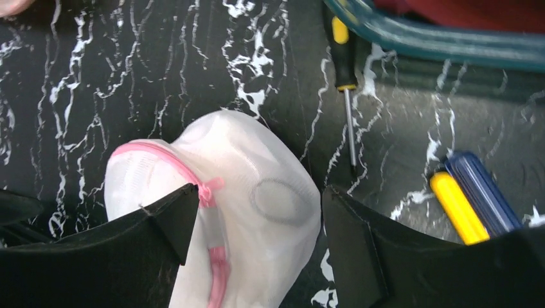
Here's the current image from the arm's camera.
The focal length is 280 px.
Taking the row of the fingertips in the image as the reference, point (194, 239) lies below it.
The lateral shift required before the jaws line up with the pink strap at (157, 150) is 7.2 cm left.
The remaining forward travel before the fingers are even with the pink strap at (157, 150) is 4.7 cm.
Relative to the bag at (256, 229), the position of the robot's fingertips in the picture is higher.
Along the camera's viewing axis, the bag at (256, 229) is 18.2 cm out.
